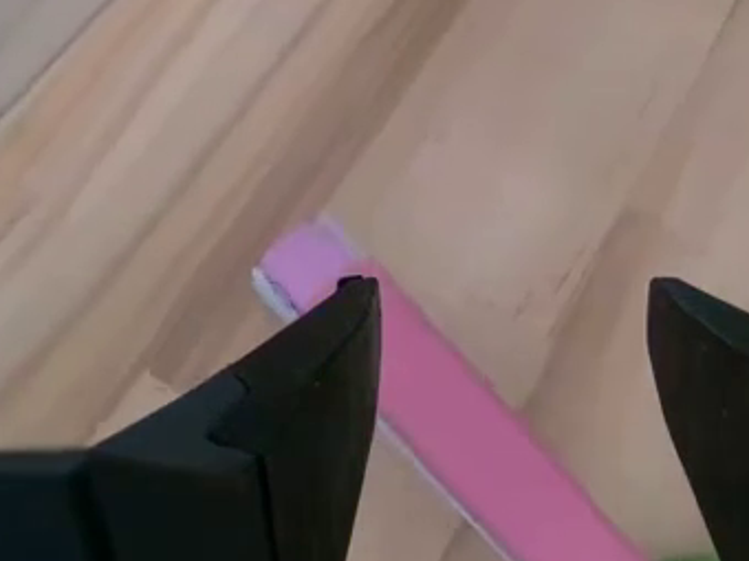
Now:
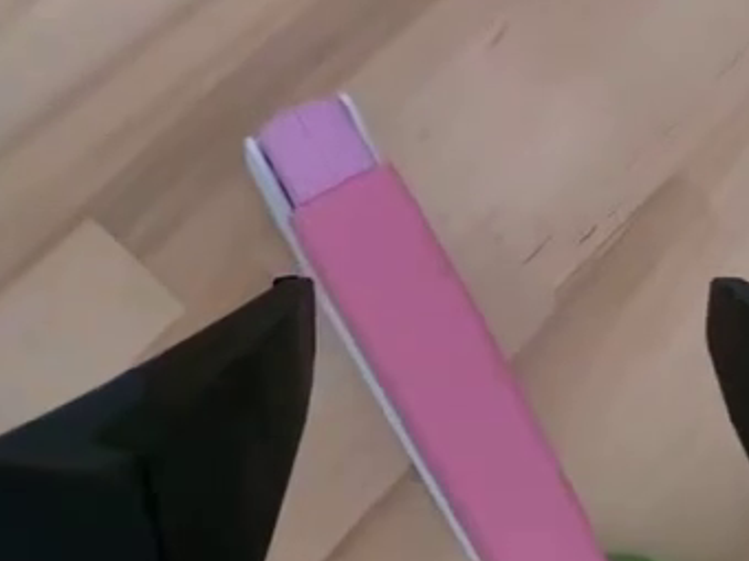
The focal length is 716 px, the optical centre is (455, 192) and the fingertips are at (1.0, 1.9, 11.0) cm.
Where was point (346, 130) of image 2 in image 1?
[331, 243]
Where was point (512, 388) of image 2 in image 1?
[525, 432]
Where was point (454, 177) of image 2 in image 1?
[435, 260]
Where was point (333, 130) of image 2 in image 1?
[320, 245]
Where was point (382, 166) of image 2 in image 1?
[366, 263]
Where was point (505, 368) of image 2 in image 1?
[517, 416]
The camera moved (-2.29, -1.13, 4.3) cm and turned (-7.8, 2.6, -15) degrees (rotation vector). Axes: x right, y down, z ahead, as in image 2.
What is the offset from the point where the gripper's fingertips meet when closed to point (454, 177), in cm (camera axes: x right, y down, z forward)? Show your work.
Same point in image 1: (435, 260)
Lens distortion: small
Without the rotation = (435, 260) rotated by (7.8, -2.6, 15) degrees = (399, 152)
Parallax in x = 399 − 454 = -55 px
Pixels from centre = 399 − 455 = -56 px
Depth = (focal length × move right − pixels from centre × move ahead) / parallax = (716 × (-2.29) − (-56) × 4.3) / (-55) = (-1639.64 − (-240.8)) / (-55) = -1398.84 / (-55) = 25.4 cm
Right of the camera = (x − centre x) × depth / focal length = (454 − 455) × 25.4 / 716 = 0.0 cm
Down from the camera = (y − centre y) × depth / focal length = (177 − 192) × 25.4 / 716 = -0.5 cm
From the fingertips = (right, down, depth) − fingertips = (0.0, -0.5, 25.4) − (1.0, 1.9, 11.0) = (-1.0, -2.4, 14.4) cm
Would the fingertips close on that exact spot? no
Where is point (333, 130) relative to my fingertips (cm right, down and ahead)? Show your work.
Same point in image 1: (320, 245)
Lens distortion: small
Without the rotation = (320, 245) rotated by (7.8, -2.6, 15) degrees = (289, 107)
Parallax in x = 289 − 333 = -44 px
Pixels from centre = 289 − 455 = -166 px
Depth = (focal length × move right − pixels from centre × move ahead) / parallax = (716 × (-2.29) − (-166) × 4.3) / (-44) = (-1639.64 − (-713.8)) / (-44) = -925.84 / (-44) = 21.0 cm
Right of the camera = (x − centre x) × depth / focal length = (333 − 455) × 21.0 / 716 = -3.6 cm
Down from the camera = (y − centre y) × depth / focal length = (130 − 192) × 21.0 / 716 = -1.8 cm
From the fingertips = (right, down, depth) − fingertips = (-3.6, -1.8, 21.0) − (1.0, 1.9, 11.0) = (-4.6, -3.7, 10.0) cm
Would the fingertips close on that exact spot? no
